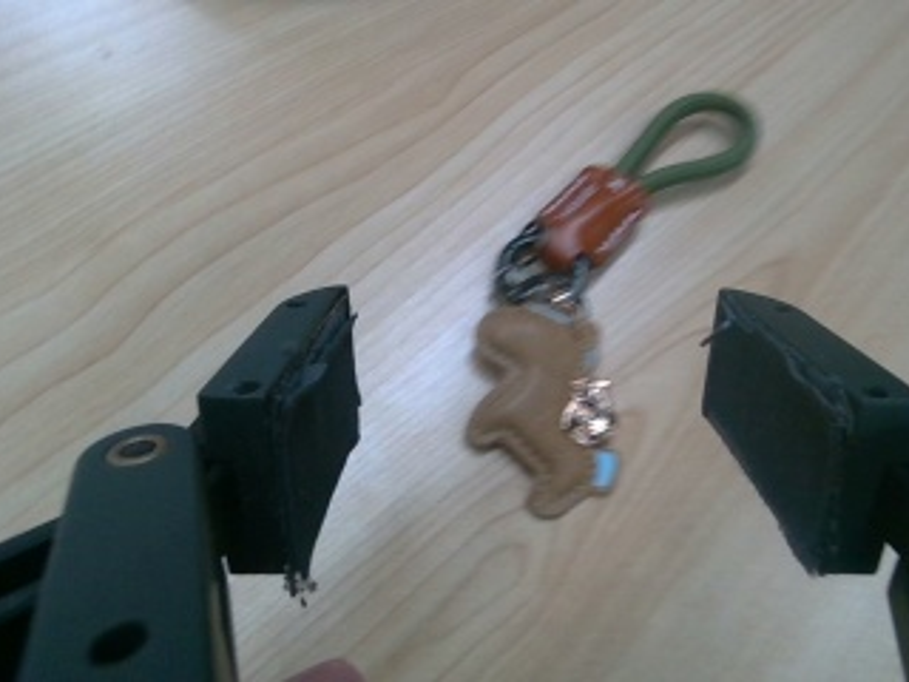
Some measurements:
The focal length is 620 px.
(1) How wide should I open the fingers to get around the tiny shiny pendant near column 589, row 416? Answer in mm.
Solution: I'd estimate 14 mm.
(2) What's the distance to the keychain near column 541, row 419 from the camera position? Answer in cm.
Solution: 16.5 cm or so.
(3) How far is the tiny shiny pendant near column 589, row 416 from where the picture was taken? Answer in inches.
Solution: 6.6 in from the camera.
